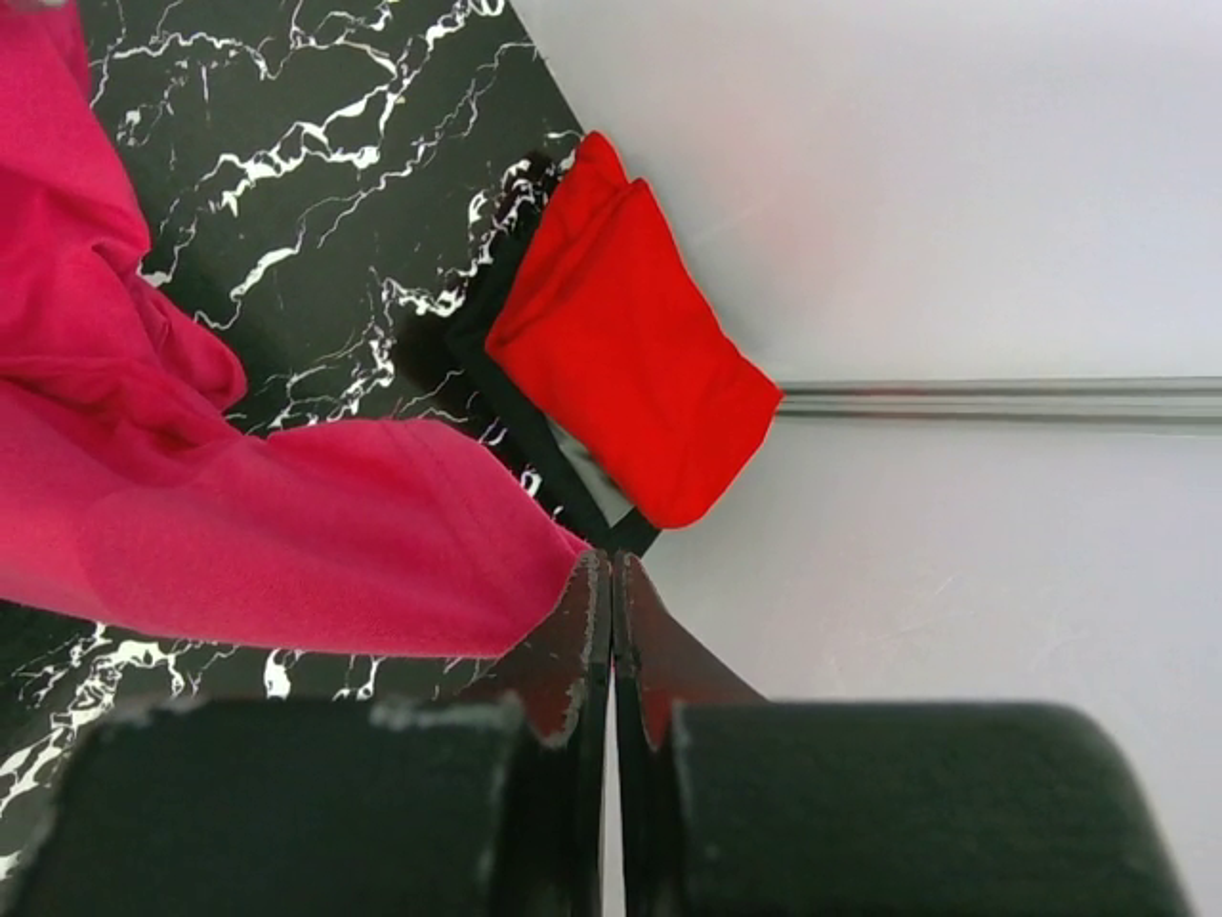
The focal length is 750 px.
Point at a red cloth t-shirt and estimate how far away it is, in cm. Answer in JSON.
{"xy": [631, 363], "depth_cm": 54.7}
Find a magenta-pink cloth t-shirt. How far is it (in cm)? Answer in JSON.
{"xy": [287, 535], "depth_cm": 23.2}
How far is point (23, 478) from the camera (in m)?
0.240
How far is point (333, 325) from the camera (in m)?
0.469
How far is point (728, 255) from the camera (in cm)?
64.9
